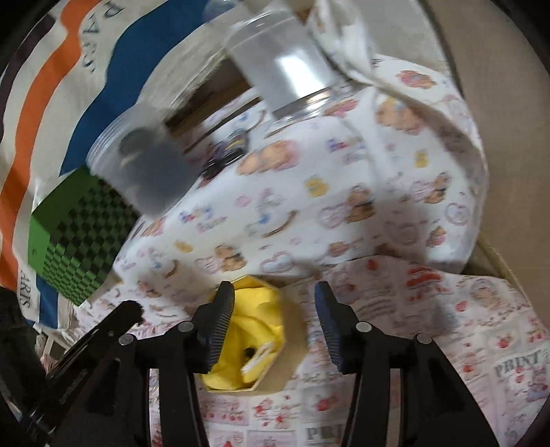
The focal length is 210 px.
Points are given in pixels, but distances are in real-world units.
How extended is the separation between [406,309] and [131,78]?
370mm

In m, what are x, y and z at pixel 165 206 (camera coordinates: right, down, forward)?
(-0.108, -0.025, 0.188)

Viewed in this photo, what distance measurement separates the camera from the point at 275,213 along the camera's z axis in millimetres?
170

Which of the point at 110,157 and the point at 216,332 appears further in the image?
the point at 110,157

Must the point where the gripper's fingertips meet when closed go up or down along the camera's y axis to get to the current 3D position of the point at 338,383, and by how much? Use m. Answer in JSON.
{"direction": "down", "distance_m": 0.084}

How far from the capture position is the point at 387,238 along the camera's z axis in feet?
0.61

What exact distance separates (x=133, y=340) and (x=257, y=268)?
15.7 centimetres

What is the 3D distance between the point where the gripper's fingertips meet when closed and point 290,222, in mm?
66

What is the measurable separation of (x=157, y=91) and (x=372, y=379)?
0.914ft

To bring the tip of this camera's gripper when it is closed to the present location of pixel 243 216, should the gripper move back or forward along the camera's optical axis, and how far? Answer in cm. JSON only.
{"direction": "forward", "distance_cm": 4.1}

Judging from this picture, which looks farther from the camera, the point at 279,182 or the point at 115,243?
the point at 115,243

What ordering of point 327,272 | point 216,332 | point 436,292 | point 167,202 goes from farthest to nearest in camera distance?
1. point 327,272
2. point 167,202
3. point 436,292
4. point 216,332

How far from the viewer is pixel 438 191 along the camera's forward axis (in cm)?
16.3

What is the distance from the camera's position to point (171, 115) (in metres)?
0.20

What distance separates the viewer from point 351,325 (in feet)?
0.26

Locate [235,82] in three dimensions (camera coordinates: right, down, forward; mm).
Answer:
(-54, -205, 235)

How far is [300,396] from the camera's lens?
0.445 feet

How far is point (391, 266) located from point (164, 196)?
0.23 m

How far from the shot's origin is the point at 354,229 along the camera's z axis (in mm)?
188

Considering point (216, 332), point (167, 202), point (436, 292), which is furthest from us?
point (167, 202)

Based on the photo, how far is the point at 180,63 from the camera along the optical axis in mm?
145

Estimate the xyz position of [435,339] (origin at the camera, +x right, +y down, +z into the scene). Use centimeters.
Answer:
(13.4, 9.0, 12.1)

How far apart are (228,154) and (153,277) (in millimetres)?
167

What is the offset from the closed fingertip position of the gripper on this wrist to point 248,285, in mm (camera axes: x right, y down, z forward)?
(-30, 22, 94)

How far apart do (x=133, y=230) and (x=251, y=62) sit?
25.3 centimetres

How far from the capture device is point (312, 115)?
141 millimetres
